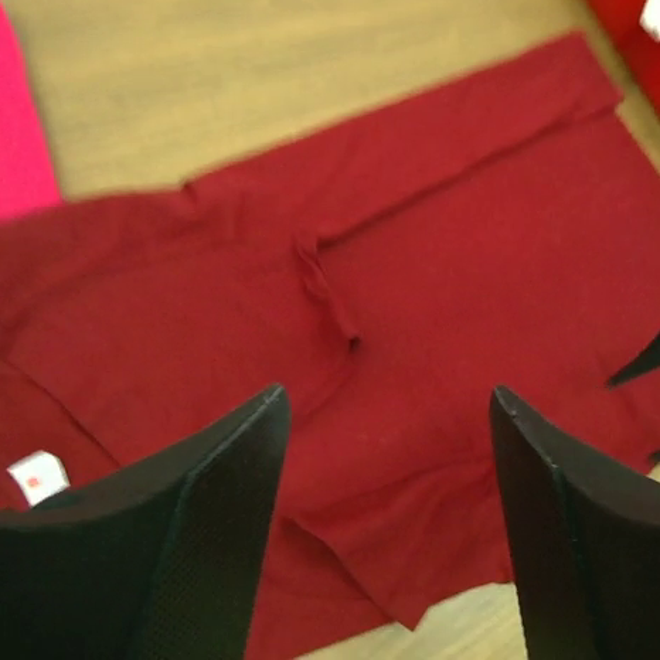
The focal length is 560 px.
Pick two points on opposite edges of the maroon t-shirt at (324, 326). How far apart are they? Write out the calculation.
Physical span ≈ 35.2 cm
Edges: (267, 154), (421, 613)
Span in the image = √((421 - 267)² + (613 - 154)²) = 484 px
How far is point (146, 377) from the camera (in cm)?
35.4
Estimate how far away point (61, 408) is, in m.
0.336
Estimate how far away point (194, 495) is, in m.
0.085
